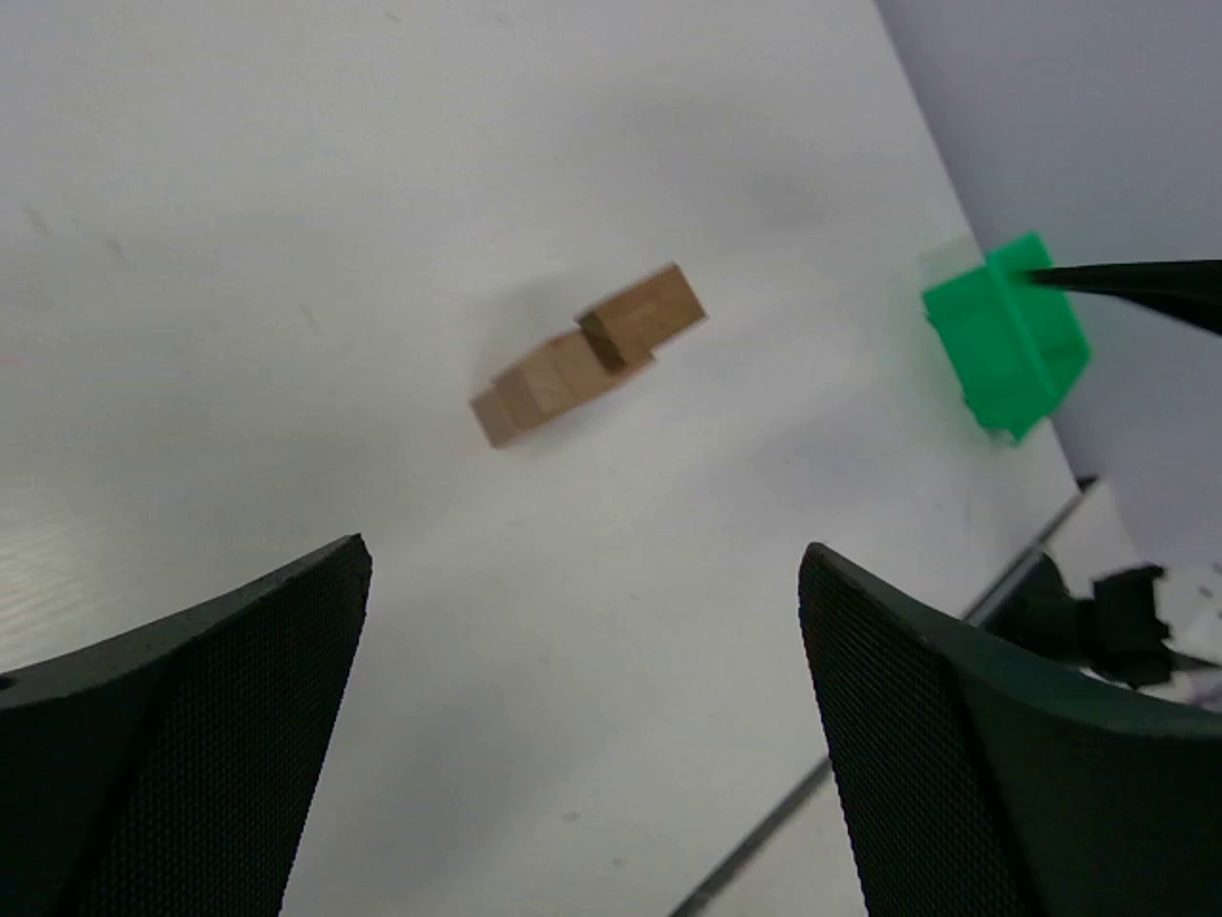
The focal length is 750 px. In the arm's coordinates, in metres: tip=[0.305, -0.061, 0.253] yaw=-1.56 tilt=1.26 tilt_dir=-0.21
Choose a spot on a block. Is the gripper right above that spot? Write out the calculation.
Block: pixel (642, 316)
Where the gripper would land: (305, 633)
Gap right in the image ≈ 0.106 m
Gap up in the image ≈ 0.142 m
Image right, in the arm's axes = (cos(yaw), sin(yaw)) = (cos(-1.56), sin(-1.56)) = (0.011, -1.000)
Image up, in the arm's axes = (-sin(yaw), cos(yaw)) = (1.000, 0.011)
Move = gap right · image right + gap up · image up = 0.106 · (0.011, -1.000) + 0.142 · (1.000, 0.011) = (0.143, -0.104) m
New position = tip + move = (0.305, -0.061) + (0.143, -0.104) = (0.448, -0.165) m
Distance to move = √(0.143² + (-0.104)²) = 0.177 m
Lined up (within 0.02 m)? 0.177 ≥ 0.02, so no
